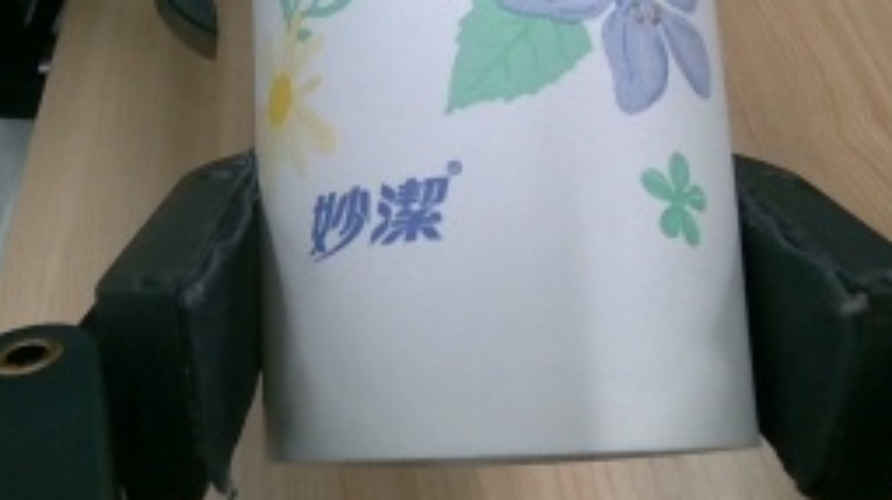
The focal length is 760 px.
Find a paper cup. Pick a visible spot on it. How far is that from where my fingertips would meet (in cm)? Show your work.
Where the fingertips would meet: pixel (480, 225), depth ≈ 11.2 cm
Paper cup: pixel (508, 316), depth ≈ 7.2 cm
Forward = object depth - fingertip depth = 7.2 - 11.2 = -4.0 cm
Right of the fingertips ≈ 0.0 cm
Down from the fingertips ≈ 0.6 cm
Straight-line distance = √(forward² + right² + down²) = √((-4.0)² + 0.0² + 0.6²) = 4.0 cm
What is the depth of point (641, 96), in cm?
7.9
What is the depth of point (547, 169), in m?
0.07
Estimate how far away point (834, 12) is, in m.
0.31
